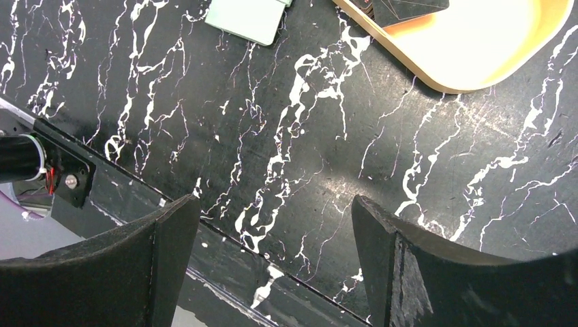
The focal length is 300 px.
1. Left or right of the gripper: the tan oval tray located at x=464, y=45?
right
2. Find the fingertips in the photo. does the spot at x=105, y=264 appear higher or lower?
lower
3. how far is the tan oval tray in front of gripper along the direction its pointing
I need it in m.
0.146 metres
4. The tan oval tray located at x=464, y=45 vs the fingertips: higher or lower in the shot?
higher
